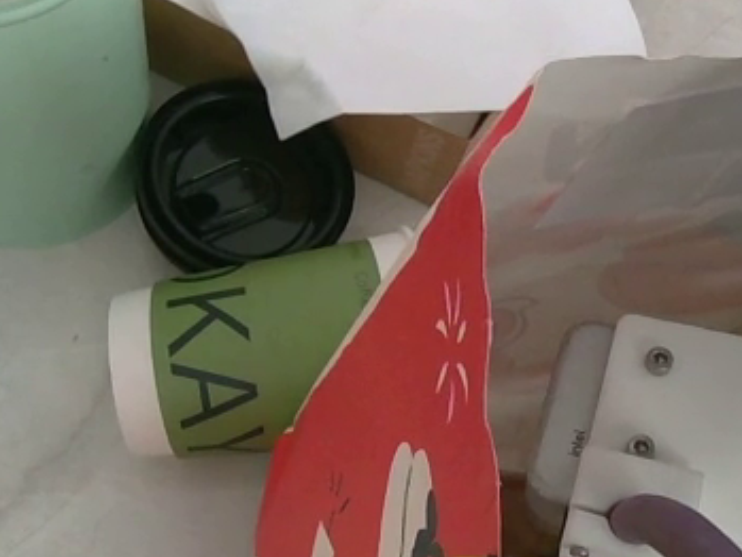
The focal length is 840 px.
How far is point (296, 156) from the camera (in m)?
0.369
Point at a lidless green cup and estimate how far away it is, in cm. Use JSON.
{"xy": [222, 353], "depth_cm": 28.2}
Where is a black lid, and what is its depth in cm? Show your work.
Location: (232, 194)
Opposite edges: (138, 192), (344, 148)
Apparent size = √((344 - 138)² + (192 - 148)²) = 211 px
Actual size ≈ 8.7 cm
Distance = focal length × actual size / apparent size = 840 × 8.7 / 211 = 34.6 cm
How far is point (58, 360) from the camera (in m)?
0.332
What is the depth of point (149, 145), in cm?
33.7
